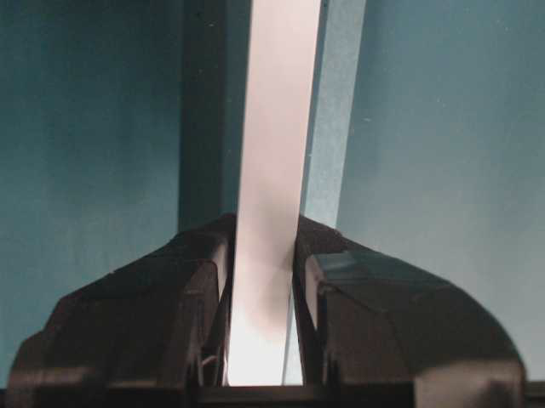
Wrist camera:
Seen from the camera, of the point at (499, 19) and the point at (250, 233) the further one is the point at (499, 19).
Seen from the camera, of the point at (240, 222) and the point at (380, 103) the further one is the point at (380, 103).
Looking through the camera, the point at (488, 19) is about seven inches away.
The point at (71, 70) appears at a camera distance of seven inches.
